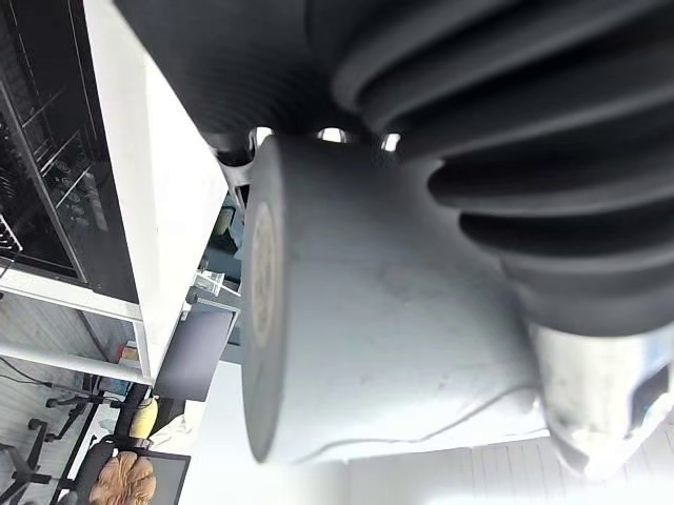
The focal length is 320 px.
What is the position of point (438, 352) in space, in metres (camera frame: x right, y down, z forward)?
(0.020, 0.021, 0.071)

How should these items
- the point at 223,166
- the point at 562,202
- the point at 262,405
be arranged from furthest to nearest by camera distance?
the point at 223,166, the point at 262,405, the point at 562,202

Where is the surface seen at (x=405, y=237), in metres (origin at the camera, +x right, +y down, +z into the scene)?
(0.014, -0.005, 0.072)

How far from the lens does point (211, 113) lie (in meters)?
0.075

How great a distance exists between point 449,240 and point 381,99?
3.4 cm

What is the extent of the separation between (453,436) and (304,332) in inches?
1.84

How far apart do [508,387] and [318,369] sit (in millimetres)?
45

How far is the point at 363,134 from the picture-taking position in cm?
8.0

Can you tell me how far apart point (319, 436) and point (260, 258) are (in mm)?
43

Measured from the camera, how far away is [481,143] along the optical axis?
2.15 inches

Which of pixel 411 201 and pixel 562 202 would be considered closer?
pixel 562 202

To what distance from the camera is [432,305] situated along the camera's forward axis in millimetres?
71

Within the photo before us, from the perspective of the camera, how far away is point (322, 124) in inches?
2.92

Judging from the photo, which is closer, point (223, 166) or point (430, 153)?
point (430, 153)

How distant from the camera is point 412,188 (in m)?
0.077

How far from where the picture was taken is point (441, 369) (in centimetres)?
7.1

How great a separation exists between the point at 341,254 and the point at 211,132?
0.156 ft

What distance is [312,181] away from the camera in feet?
0.232

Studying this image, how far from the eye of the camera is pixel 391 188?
76 millimetres

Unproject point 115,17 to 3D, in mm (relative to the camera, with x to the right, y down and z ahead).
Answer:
(-159, -166, 218)

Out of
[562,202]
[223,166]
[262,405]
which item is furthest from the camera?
[223,166]

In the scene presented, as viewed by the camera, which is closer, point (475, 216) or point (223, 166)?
point (475, 216)

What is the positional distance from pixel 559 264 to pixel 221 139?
8.2 centimetres
